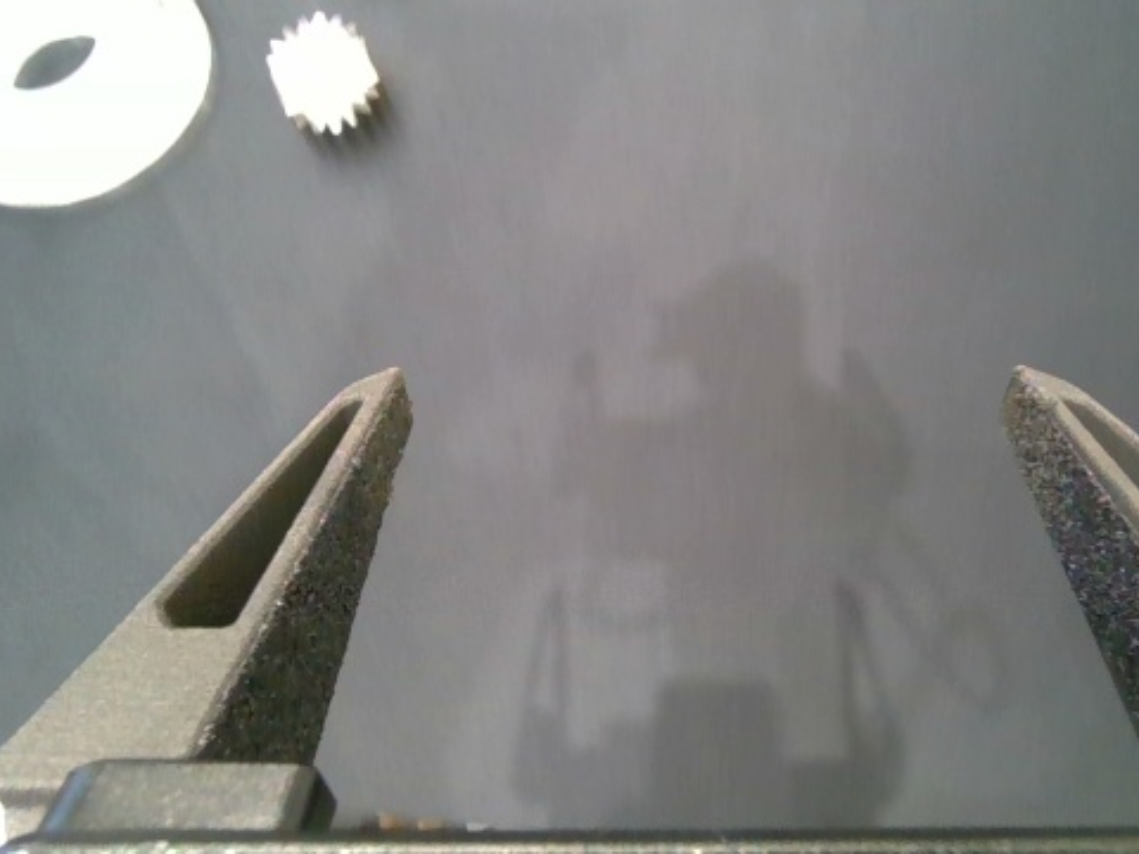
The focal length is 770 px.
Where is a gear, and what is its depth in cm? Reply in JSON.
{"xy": [326, 74], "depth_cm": 31.7}
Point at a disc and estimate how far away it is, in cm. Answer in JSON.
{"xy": [126, 107], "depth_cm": 33.7}
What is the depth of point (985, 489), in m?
0.28
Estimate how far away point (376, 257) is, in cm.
31.7
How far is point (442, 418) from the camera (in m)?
0.29
